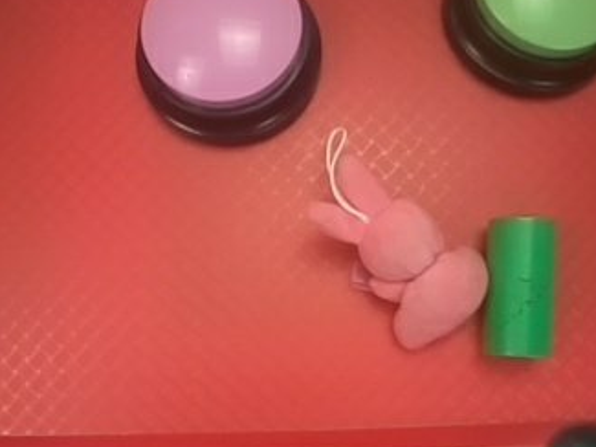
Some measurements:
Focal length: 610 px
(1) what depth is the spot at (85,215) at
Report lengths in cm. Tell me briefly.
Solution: Close to 29.7 cm.
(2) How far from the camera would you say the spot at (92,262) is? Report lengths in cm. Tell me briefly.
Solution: Approximately 29.3 cm.
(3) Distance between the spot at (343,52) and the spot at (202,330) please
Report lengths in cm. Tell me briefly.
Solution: About 15.3 cm.
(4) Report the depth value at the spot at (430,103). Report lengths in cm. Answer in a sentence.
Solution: That's 30.4 cm.
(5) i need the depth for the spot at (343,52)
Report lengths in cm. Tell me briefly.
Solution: Estimated at 31.0 cm.
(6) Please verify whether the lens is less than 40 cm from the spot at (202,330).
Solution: Yes.
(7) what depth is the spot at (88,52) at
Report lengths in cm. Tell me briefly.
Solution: Maybe 31.3 cm.
